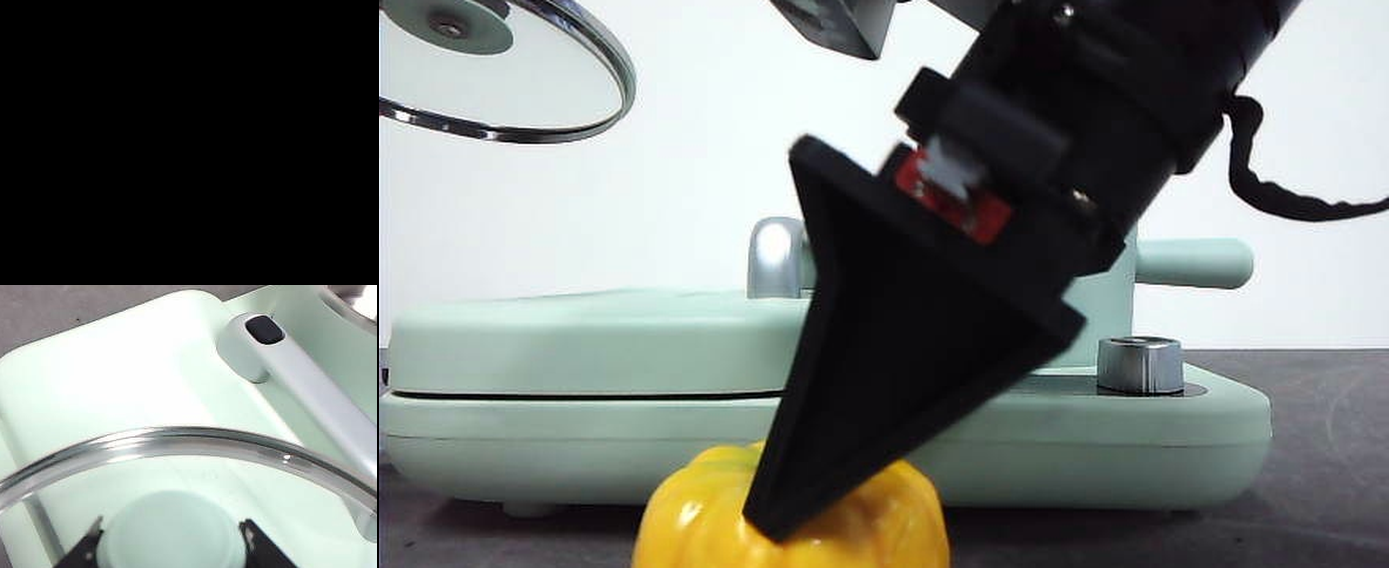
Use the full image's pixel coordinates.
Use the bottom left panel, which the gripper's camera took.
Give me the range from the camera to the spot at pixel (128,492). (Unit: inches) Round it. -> 7 inches.
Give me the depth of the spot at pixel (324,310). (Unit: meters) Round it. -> 0.30 meters.
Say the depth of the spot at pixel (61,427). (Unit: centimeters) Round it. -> 29 centimeters.
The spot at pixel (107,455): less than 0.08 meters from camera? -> No.
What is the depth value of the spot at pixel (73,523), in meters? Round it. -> 0.19 meters.
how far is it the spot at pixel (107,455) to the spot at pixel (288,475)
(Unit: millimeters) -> 62 millimeters.
